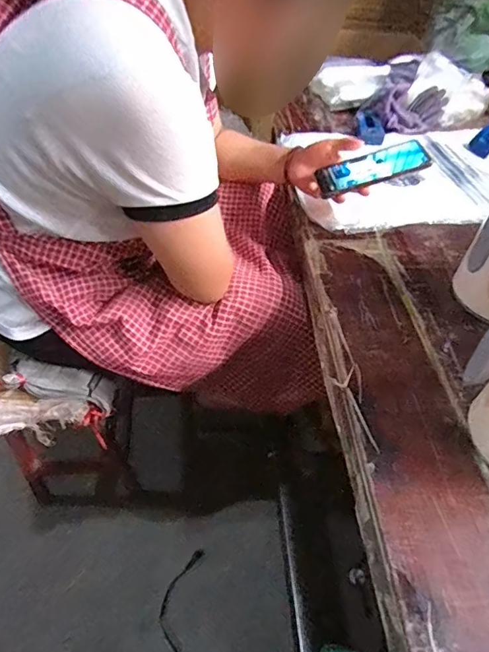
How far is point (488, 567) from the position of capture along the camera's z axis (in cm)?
44.7

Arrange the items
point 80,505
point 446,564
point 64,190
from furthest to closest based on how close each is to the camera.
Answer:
point 80,505, point 64,190, point 446,564

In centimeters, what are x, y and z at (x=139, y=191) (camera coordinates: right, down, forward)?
(-12.1, -15.5, 55.2)

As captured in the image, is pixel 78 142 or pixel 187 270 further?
pixel 187 270

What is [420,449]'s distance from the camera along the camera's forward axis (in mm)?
532

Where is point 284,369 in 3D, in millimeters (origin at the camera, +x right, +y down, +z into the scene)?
(67, 74, 831)

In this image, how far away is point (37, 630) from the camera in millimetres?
965

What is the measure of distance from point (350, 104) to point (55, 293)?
80.0cm

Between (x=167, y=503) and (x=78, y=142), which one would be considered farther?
(x=167, y=503)

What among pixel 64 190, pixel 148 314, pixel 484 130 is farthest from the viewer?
pixel 484 130

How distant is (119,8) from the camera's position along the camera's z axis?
49.1 cm

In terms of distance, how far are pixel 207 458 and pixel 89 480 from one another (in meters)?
0.29

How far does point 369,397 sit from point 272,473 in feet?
2.20

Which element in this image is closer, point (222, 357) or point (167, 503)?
point (222, 357)

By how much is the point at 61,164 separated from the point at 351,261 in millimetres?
432

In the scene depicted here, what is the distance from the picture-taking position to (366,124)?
1028mm

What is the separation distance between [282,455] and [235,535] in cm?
22.1

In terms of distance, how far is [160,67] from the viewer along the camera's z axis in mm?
504

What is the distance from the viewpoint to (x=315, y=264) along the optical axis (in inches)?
28.88

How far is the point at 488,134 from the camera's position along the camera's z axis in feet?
3.26

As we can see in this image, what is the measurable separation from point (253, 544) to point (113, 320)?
0.67m

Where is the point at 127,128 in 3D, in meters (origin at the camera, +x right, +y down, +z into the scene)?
(-0.125, -0.210, 0.512)

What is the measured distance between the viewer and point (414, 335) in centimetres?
64.6
